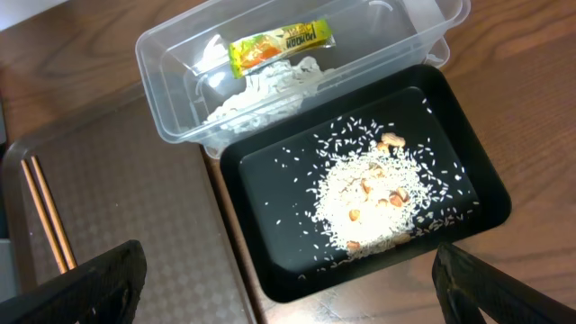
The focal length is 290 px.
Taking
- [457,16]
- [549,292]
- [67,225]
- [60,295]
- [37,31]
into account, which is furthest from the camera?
[37,31]

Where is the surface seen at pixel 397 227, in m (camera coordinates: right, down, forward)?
(0.129, 0.076, 0.335)

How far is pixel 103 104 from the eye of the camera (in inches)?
16.60

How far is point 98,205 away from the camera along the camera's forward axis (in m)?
0.404

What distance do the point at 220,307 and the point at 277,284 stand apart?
3.14 inches

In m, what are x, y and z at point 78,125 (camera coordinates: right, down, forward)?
(-0.305, -0.052, 0.428)

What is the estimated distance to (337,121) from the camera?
0.367 metres

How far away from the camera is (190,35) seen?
0.332m

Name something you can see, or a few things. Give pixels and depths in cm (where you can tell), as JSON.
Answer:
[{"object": "black tray", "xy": [261, 243], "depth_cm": 35.5}, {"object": "clear tub", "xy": [157, 81]}]

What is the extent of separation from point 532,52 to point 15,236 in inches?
28.12

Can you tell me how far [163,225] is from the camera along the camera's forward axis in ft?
1.265

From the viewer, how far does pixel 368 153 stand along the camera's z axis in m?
0.353

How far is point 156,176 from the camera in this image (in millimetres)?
397

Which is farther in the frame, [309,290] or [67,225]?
[67,225]

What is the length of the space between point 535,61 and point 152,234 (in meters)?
0.521

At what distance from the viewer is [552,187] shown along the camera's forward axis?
318 millimetres

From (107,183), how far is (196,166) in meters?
0.135

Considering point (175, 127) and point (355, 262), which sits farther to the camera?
point (355, 262)
